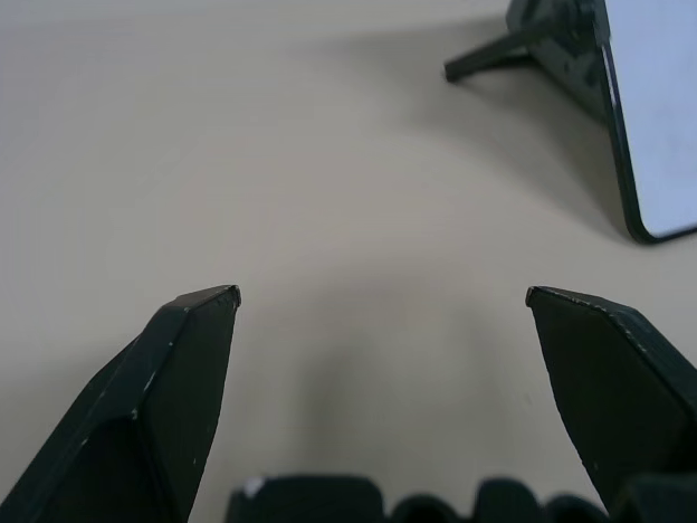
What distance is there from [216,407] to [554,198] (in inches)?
7.47

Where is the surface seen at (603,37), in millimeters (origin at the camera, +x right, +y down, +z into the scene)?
(109, -96, 184)

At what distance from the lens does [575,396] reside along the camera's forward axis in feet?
0.270

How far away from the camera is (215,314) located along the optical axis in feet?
0.284

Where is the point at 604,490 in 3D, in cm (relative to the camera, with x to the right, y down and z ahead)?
(4.4, 3.9, 7.3)

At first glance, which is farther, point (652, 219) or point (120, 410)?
point (652, 219)

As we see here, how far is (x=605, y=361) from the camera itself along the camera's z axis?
0.073m

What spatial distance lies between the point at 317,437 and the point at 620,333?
0.281 ft

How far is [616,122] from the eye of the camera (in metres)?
0.188

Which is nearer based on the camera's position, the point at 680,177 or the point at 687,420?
the point at 687,420

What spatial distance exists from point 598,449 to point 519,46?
20.1cm

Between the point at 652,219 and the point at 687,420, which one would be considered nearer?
the point at 687,420

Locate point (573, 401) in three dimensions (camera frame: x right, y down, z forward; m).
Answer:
(0.043, 0.027, 0.083)

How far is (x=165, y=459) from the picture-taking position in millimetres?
63

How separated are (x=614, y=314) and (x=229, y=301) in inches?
2.98

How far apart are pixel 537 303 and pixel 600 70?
0.143 metres

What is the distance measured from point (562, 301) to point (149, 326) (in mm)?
78

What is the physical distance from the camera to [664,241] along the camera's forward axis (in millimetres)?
195

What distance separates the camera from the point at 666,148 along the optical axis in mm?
196

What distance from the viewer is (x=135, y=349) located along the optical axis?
0.067 m

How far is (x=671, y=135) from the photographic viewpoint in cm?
19.7
